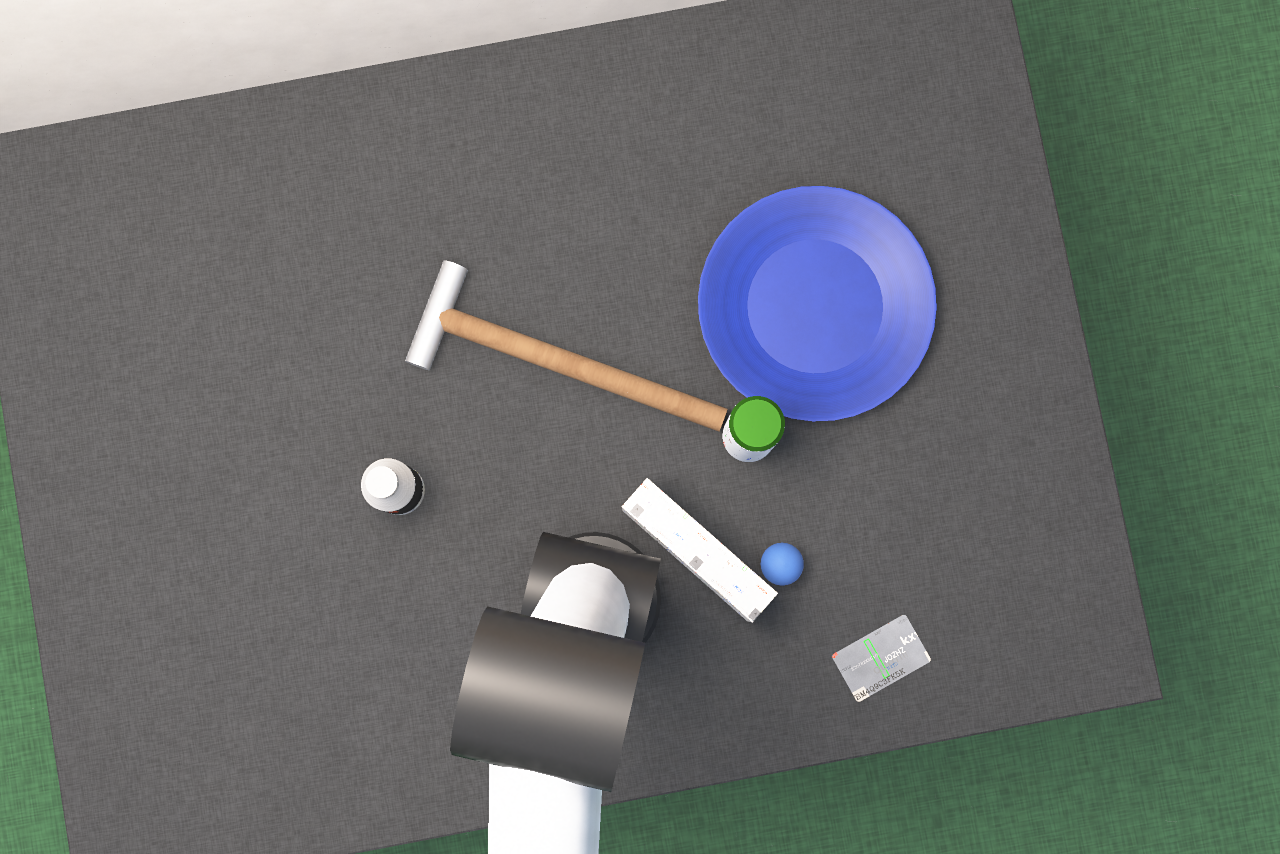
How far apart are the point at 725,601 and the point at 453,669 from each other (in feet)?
0.93

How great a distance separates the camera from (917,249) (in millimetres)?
1718

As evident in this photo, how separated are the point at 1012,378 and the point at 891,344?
13.0 cm

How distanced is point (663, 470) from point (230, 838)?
567mm

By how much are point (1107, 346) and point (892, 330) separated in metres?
0.80

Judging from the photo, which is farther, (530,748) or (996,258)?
(996,258)

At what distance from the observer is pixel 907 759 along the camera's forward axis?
7.737 ft

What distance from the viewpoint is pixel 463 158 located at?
1.75 m

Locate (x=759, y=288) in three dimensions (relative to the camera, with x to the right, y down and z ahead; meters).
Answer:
(0.123, -0.142, 1.734)

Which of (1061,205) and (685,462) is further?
(1061,205)

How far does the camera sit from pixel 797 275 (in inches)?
68.30

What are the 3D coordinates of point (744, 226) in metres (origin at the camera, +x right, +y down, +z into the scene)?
(0.107, -0.205, 1.725)

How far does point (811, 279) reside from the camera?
1.73m

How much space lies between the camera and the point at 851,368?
172.4 centimetres

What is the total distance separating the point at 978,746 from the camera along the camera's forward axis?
7.742 ft

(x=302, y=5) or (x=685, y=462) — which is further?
(x=685, y=462)

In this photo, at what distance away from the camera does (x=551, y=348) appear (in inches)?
67.26
